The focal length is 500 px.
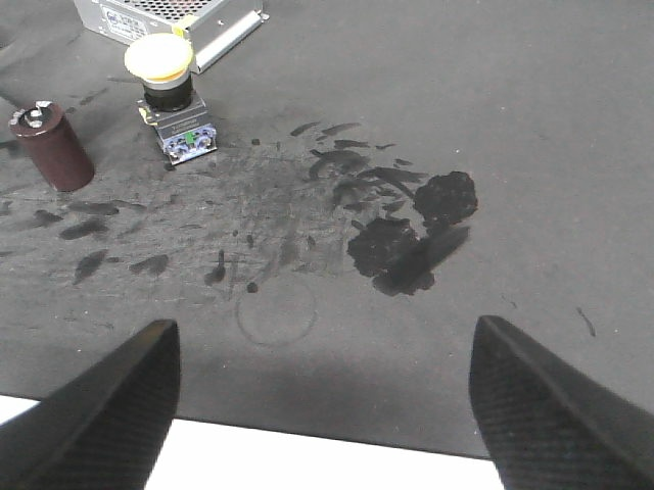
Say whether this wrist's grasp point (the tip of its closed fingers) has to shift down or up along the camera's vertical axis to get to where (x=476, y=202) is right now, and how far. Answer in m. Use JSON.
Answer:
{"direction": "up", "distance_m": 0.047}

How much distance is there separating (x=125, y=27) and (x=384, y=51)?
0.694 feet

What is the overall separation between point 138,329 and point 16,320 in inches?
2.65

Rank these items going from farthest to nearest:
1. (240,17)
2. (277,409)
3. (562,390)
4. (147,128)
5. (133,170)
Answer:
(240,17) → (147,128) → (133,170) → (277,409) → (562,390)

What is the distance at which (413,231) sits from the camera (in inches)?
12.30

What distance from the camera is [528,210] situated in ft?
1.057

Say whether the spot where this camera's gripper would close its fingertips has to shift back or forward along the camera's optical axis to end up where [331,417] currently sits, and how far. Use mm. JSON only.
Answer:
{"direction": "forward", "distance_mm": 126}

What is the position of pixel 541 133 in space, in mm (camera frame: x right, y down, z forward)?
(153, -69, 365)

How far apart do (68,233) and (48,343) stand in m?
0.073

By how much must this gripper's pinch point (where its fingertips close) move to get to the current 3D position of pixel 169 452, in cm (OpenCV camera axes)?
(-6.7, 6.5, 9.6)

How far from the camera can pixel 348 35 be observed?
43.9 centimetres

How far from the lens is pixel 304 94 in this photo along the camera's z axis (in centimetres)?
39.2

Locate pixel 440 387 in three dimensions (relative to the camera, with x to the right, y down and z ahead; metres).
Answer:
(0.057, 0.080, 0.255)

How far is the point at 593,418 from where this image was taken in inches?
3.02

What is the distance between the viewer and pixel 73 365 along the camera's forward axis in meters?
0.262

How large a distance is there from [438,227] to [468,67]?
0.548 ft

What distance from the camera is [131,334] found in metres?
0.272

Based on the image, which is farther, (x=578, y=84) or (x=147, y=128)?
(x=578, y=84)

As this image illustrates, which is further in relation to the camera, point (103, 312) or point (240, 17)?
point (240, 17)

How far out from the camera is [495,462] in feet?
0.355

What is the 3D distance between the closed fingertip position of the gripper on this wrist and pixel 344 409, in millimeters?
142

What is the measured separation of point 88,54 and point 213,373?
0.306 metres

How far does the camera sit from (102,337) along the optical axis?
0.890 ft

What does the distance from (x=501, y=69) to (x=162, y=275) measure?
0.303m

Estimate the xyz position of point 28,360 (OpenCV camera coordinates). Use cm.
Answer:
(-15.4, 6.8, 26.4)

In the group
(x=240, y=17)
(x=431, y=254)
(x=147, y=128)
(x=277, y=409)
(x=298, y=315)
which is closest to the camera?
(x=277, y=409)

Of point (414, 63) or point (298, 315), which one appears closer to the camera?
point (298, 315)
